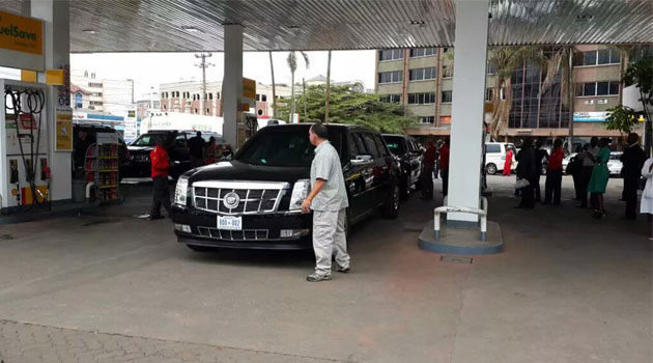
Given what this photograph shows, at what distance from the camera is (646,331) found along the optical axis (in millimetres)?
5141

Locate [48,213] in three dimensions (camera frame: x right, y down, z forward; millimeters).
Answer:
(-5465, 621, 11203)

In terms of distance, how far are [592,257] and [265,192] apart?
16.0 ft

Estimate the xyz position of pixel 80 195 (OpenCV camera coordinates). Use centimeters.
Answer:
(-543, 31, 1258)

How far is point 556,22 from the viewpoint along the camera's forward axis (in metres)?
17.2

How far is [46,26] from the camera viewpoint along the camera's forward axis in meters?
11.8

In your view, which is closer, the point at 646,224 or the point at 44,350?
the point at 44,350

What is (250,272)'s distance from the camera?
7.10 meters

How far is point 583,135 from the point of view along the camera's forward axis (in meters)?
48.7

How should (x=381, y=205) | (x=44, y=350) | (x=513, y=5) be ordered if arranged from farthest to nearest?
(x=513, y=5)
(x=381, y=205)
(x=44, y=350)

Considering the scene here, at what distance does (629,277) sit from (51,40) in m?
11.4

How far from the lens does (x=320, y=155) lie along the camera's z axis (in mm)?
6598

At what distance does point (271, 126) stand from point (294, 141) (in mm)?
690

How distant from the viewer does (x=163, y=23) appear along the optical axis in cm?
1820

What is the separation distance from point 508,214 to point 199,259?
778cm

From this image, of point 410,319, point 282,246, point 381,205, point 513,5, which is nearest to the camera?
point 410,319

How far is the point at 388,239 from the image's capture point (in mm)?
9570

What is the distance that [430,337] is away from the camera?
493 centimetres

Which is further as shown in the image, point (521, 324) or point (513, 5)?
point (513, 5)

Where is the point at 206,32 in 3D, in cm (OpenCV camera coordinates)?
(-413, -513, 1967)

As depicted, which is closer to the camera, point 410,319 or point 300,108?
point 410,319

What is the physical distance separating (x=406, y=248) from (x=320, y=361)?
15.0ft

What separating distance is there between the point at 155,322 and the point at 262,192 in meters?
2.29
